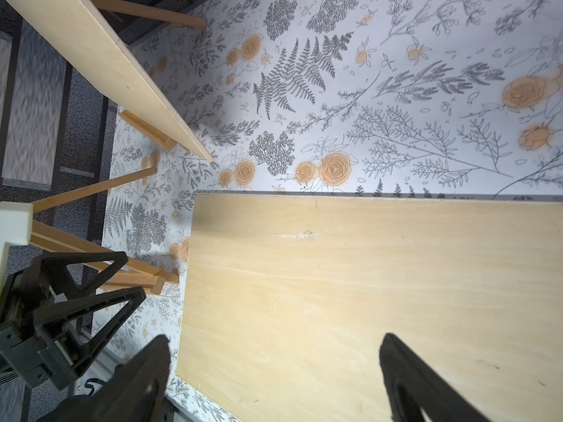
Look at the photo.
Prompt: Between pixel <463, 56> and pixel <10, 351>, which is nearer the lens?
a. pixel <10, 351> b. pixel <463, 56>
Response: a

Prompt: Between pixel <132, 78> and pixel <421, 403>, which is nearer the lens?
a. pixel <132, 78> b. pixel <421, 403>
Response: b

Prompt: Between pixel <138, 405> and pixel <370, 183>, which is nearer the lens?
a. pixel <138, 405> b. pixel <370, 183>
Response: a

